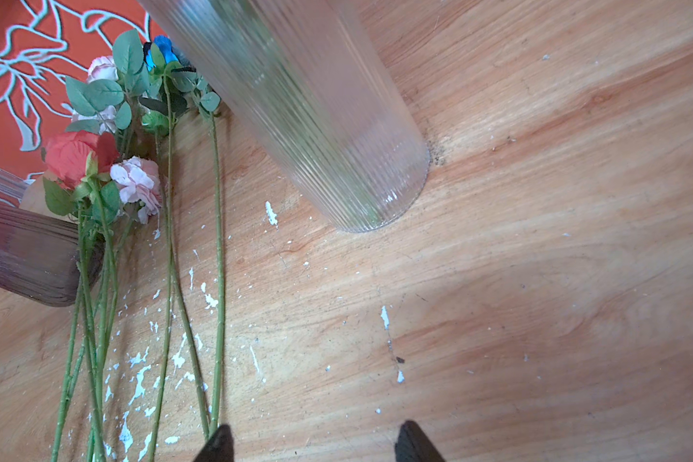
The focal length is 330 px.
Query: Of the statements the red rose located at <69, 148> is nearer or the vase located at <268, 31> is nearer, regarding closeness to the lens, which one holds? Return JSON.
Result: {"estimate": "the vase is nearer"}
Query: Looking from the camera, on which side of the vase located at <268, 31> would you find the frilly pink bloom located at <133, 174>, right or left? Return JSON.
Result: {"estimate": "left"}
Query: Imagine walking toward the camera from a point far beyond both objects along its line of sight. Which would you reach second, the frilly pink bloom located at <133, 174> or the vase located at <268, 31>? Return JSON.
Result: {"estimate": "the vase"}
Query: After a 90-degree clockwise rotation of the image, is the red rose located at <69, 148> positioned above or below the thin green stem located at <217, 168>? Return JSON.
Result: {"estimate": "above"}
